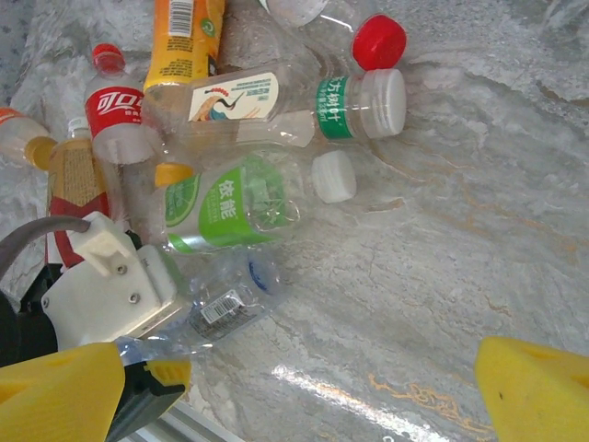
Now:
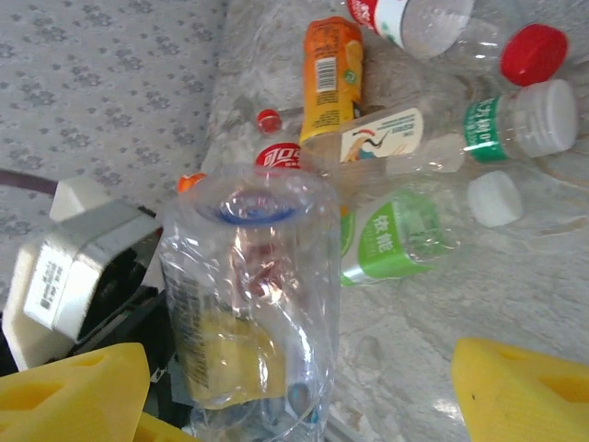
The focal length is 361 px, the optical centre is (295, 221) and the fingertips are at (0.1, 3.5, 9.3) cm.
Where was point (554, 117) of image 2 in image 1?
[391, 102]
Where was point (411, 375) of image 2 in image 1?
[245, 341]
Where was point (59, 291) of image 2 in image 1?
out of view
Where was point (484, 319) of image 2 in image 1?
[315, 286]
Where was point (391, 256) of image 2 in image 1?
[233, 223]
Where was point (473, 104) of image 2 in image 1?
[326, 79]
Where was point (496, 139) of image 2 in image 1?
[343, 115]
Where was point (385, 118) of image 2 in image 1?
[240, 79]
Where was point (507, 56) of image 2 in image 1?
[358, 40]
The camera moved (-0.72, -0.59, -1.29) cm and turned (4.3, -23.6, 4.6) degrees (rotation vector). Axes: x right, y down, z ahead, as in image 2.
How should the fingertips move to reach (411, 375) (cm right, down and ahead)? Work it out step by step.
In image 1: (245, 341)
Lens distortion: small
Corrected for the turn = (245, 341) rotated by (-4.3, 23.6, -4.6) degrees = (409, 375)
Shift in x = 409 - 411 = -2 px, too small to triangulate
Depth by eye: about 28.1 cm
Right of the camera = (x - centre x) * depth / focal length = (411 - 295) * 28.1 / 361 = 9.0 cm
Down from the camera = (y - centre y) * depth / focal length = (375 - 221) * 28.1 / 361 = 12.0 cm
Offset = (right, down, depth) - fingertips = (9.0, 12.0, 28.1) - (0.1, 3.5, 9.3) = (8.9, 8.5, 18.8) cm
Would the fingertips close on that exact spot? no
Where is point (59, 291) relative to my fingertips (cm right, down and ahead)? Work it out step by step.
In image 1: out of view, so can't triangulate
Depth by eye: about 12.5 cm
Right of the camera = (x - centre x) * depth / focal length = (59 - 295) * 12.5 / 361 = -8.2 cm
Down from the camera = (y - centre y) * depth / focal length = (291 - 221) * 12.5 / 361 = 2.4 cm
Offset = (right, down, depth) - fingertips = (-8.2, 2.4, 12.5) - (0.1, 3.5, 9.3) = (-8.3, -1.1, 3.2) cm
Would the fingertips close on that exact spot? no
